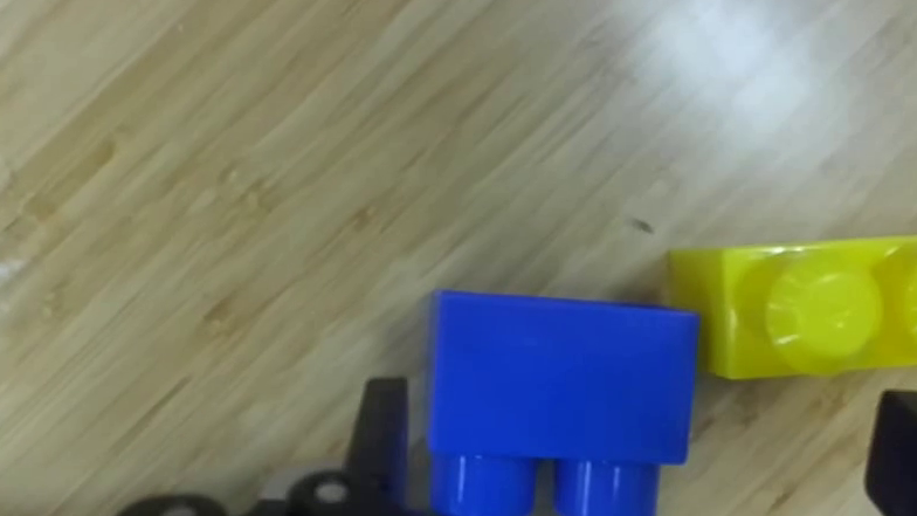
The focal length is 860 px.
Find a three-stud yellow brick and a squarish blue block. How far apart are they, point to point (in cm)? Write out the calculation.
Three-stud yellow brick: at (912, 289), depth: about 18.9 cm
Squarish blue block: at (565, 383), depth: about 20.4 cm
Offset in the image plane: about 7.8 cm
Depth offset = 20.4 - 18.9 = 1.5 cm
Distance = sqrt(offset in the image plane^2 + depth offset^2) = sqrt(7.8^2 + 1.5^2) = 7.9 cm
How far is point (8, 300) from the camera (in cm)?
21.4
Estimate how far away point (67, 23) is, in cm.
21.2
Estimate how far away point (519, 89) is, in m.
0.229
